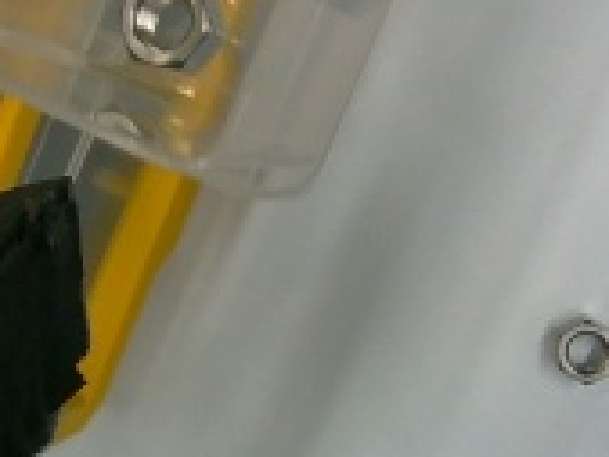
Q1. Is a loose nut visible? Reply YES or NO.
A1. YES

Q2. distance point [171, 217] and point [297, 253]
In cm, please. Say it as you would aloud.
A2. five centimetres

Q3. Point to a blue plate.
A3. no blue plate visible

